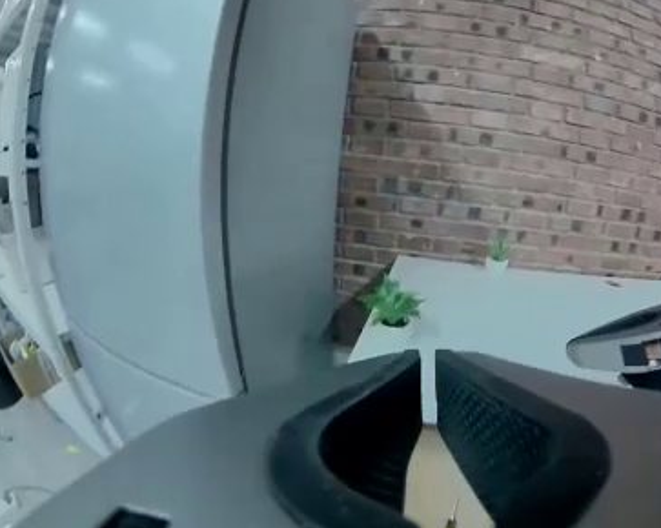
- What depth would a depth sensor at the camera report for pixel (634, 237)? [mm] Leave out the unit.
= 557
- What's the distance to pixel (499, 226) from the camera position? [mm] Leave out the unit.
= 724
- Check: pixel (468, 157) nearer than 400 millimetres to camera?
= no
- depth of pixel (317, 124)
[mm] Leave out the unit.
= 578
